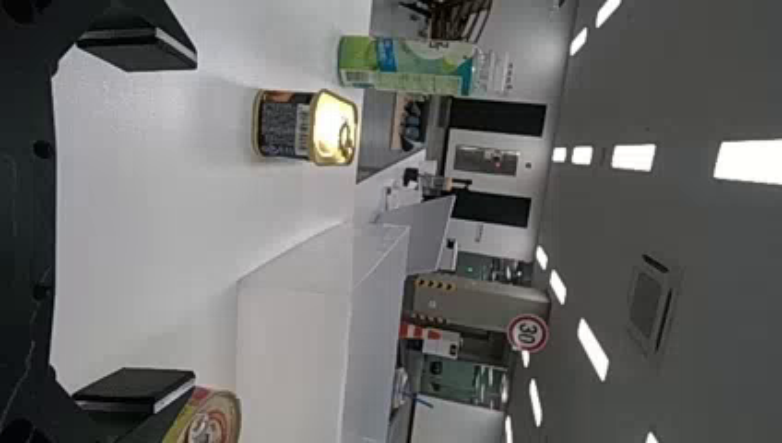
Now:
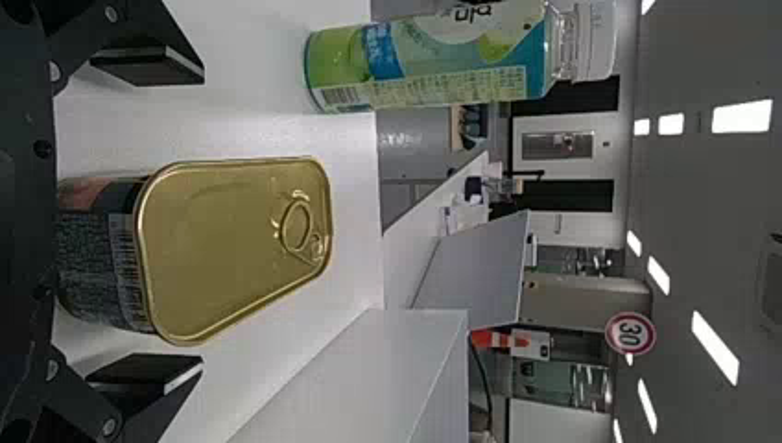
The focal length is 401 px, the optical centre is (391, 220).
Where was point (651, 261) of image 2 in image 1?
[554, 274]
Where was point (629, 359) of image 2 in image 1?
[526, 357]
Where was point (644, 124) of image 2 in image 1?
[561, 152]
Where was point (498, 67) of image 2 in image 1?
[448, 76]
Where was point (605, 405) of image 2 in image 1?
[501, 403]
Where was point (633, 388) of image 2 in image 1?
[526, 386]
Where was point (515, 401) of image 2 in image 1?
[421, 397]
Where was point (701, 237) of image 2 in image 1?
[594, 255]
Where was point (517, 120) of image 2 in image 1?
[453, 132]
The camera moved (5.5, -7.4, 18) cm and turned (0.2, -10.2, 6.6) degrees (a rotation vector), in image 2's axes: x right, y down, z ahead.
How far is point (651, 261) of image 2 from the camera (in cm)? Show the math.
Same point in image 1: (554, 274)
Lens distortion: small
Without the rotation = (554, 274) rotated by (-0.2, 10.2, -6.6) degrees = (651, 255)
Parallax in y = 255 − 261 = -6 px, too small to triangulate
Depth by eye ≈ 709.3 cm
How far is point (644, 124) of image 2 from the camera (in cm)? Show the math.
Same point in image 1: (561, 152)
Lens distortion: small
Without the rotation = (561, 152) rotated by (-0.2, 10.2, -6.6) degrees = (643, 122)
Parallax in y = 122 − 124 = -2 px, too small to triangulate
Depth by eye ≈ 804.6 cm
